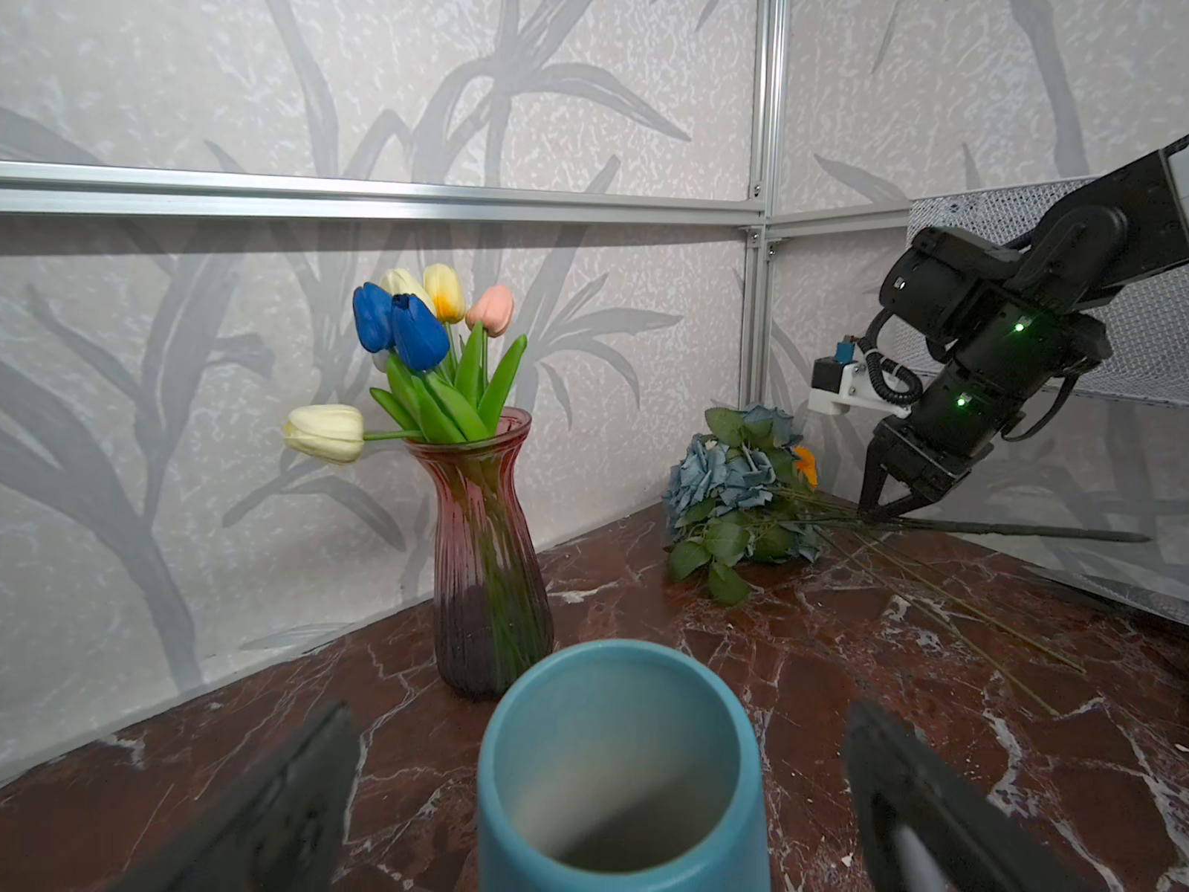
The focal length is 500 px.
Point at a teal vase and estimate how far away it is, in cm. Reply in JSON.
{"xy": [620, 773], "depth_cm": 16.5}
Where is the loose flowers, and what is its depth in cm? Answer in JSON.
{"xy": [728, 493], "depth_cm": 54.4}
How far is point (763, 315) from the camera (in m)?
0.840
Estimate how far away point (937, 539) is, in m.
0.623
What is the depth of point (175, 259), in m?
0.406
